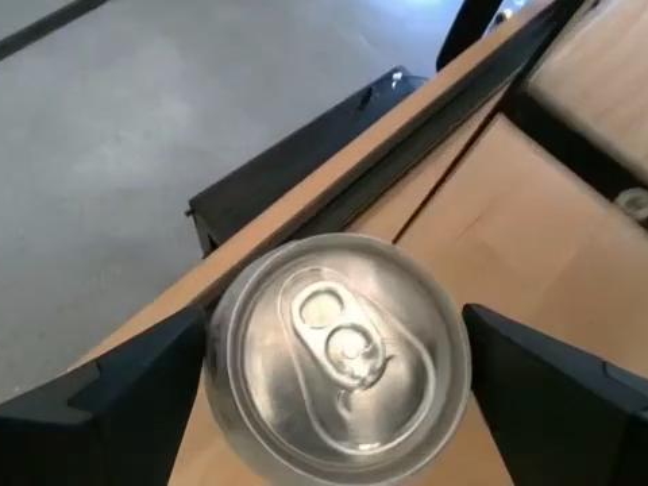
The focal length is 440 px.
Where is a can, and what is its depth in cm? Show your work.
Position in the image: (339, 355)
Edge pixels: (207, 359), (469, 359)
Apparent span = 469 - 207 = 262 px
Physical span ~ 5.8 cm
Depth = focal length * physical span / apparent span = 440 * 5.8 / 262 = 9.7 cm
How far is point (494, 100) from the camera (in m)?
0.279
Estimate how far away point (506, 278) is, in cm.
23.4
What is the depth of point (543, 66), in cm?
9.4
